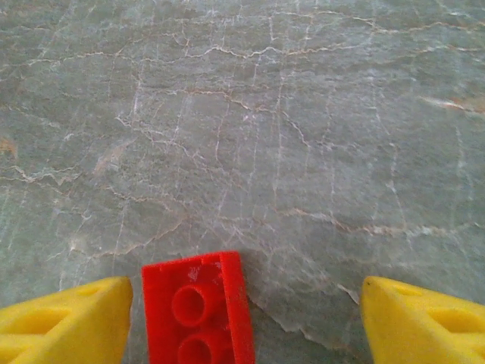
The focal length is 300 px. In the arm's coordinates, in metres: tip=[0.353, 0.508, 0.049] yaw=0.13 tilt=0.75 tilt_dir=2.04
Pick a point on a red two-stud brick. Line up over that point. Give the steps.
Red two-stud brick: at (198, 307)
Spot straight below the gripper: (264, 284)
Gap right in the image: about -0.019 m
Gap up in the image: about -0.007 m
Image right, in the arm's axes = (cos(yaw), sin(yaw)) = (cos(0.13), sin(0.13)) = (0.992, 0.130)
Image up, in the arm's axes = (-sin(yaw), cos(yaw)) = (-0.130, 0.992)
Move = gap right * image right + gap up * image up = -0.019 * (0.992, 0.130) + (-0.007) * (-0.130, 0.992) = (-0.018, -0.009) m
Target = tip + move = (0.353, 0.508) + (-0.018, -0.009) = (0.335, 0.499) m
Length of the move = sqrt((-0.018)^2 + (-0.009)^2) = 0.02012 m
Already lined up (within 0.02 m)? 0.02012 >= 0.02, so no
